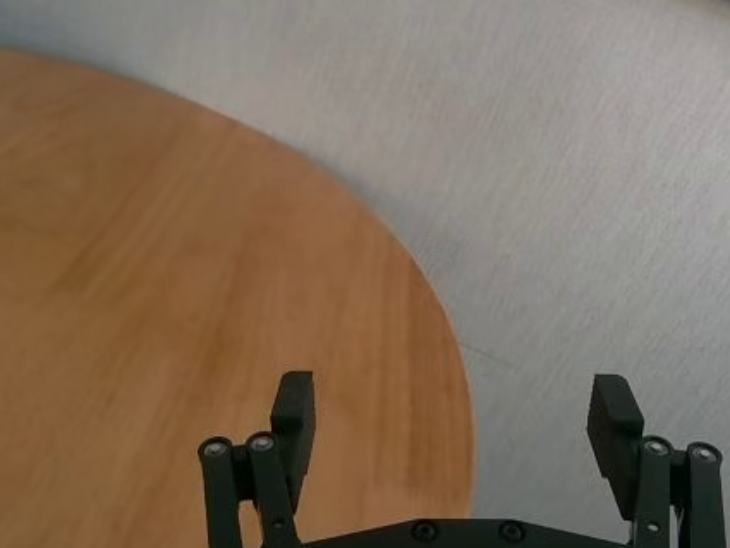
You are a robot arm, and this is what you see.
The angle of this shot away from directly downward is 57 degrees.
